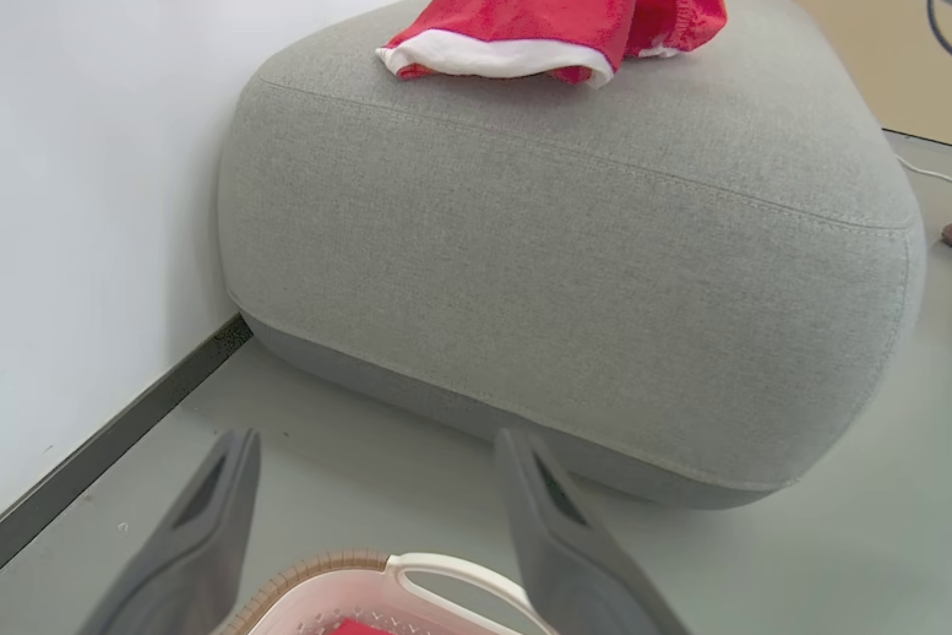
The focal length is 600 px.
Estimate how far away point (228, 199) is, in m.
0.541
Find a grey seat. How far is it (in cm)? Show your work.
Pixel: (605, 266)
Edges: (254, 75), (912, 321)
Span in the image = sqrt((912 - 254)^2 + (321 - 75)^2) = 702 px
Physical span: about 51.9 cm
Distance from the camera = focal length * physical span / span in the image = 600 * 51.9 / 702 = 44.4 cm
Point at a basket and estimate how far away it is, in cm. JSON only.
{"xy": [344, 585], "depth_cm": 35.8}
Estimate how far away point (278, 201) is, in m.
0.504
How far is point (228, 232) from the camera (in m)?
0.560
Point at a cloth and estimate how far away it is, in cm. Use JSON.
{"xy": [556, 6], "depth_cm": 38.4}
